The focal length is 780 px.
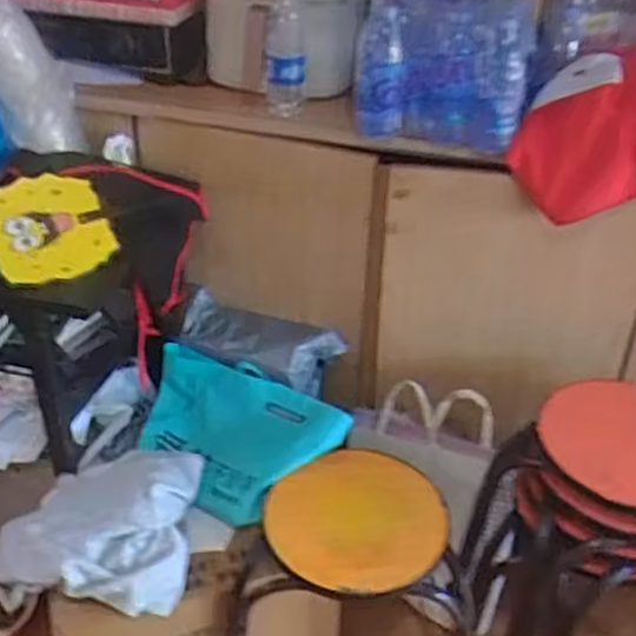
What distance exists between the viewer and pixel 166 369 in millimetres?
1405

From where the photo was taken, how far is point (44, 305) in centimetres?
110.6

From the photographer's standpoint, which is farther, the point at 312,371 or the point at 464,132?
the point at 312,371

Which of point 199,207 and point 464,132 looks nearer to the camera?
point 464,132

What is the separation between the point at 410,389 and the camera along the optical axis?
1343 mm

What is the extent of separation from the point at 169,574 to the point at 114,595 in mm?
78

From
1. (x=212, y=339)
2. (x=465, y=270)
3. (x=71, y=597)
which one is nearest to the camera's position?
(x=71, y=597)

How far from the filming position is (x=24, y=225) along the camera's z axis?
1.141m

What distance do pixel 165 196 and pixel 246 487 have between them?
0.487 metres

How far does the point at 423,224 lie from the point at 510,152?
6.55 inches

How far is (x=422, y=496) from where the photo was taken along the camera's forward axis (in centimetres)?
120.0

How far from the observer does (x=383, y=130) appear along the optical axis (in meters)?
1.173

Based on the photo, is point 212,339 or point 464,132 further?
point 212,339

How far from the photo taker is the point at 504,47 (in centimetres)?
107.4

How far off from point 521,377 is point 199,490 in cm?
58.2

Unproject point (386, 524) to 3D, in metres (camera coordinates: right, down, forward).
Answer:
(0.103, 0.307, 1.159)

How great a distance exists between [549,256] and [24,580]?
914 millimetres

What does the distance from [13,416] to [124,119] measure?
531 mm

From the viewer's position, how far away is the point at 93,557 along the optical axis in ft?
3.675

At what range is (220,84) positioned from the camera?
1352 millimetres

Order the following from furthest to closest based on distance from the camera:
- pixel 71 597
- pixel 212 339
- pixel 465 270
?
1. pixel 212 339
2. pixel 465 270
3. pixel 71 597

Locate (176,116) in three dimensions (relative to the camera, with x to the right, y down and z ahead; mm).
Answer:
(-238, -340, 1314)

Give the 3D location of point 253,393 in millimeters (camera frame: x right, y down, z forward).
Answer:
(-109, 129, 1329)
